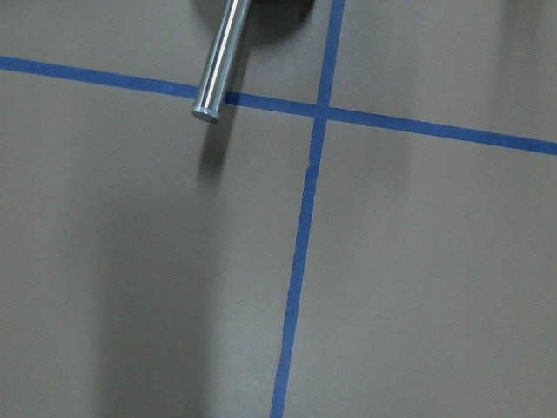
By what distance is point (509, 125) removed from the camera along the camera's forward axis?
32.6cm

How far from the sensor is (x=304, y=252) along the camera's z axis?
0.32m

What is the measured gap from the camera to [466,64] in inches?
12.73

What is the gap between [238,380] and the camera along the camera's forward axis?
318 millimetres

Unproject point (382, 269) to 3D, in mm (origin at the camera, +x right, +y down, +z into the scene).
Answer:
(82, 50, 322)

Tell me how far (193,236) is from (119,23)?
0.570ft

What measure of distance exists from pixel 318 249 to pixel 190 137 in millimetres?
134

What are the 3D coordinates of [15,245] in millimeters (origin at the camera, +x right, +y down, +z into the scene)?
(-203, 29, 309)

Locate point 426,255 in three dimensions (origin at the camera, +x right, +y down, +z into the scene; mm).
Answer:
(118, 39, 324)

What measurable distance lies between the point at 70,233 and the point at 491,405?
364 mm

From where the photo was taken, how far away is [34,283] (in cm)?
31.0

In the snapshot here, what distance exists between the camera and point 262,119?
0.32m

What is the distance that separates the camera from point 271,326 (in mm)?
319

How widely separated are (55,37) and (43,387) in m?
0.27

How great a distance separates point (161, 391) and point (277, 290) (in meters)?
0.12

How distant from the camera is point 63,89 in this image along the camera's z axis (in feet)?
1.01

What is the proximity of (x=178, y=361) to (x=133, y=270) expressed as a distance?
80 millimetres

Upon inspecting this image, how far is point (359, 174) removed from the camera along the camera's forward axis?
0.32 metres
